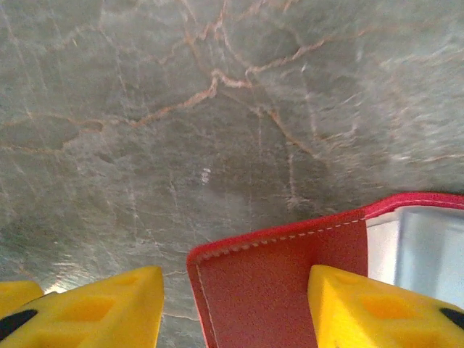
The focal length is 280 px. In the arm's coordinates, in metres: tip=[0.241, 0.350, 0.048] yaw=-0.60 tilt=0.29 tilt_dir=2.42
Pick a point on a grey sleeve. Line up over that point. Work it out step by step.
Grey sleeve: at (428, 247)
Spot straight below the gripper: (239, 270)
Gap right in the picture ≈ 0.064 m
Gap up in the picture ≈ 0.004 m
Picture right, in the arm's axes = (cos(yaw), sin(yaw)) = (cos(-0.60), sin(-0.60)) = (0.825, -0.565)
Picture up, in the arm's axes = (-sin(yaw), cos(yaw)) = (0.565, 0.825)
Move = gap right × picture right + gap up × picture up = 0.064 × (0.825, -0.565) + 0.004 × (0.565, 0.825) = (0.055, -0.033) m
Target = tip + move = (0.241, 0.350) + (0.055, -0.033) = (0.296, 0.317) m
Length of the move = √(0.055² + (-0.033)²) = 0.064 m
Already lined up (within 0.02 m)? 0.064 ≥ 0.02, so no
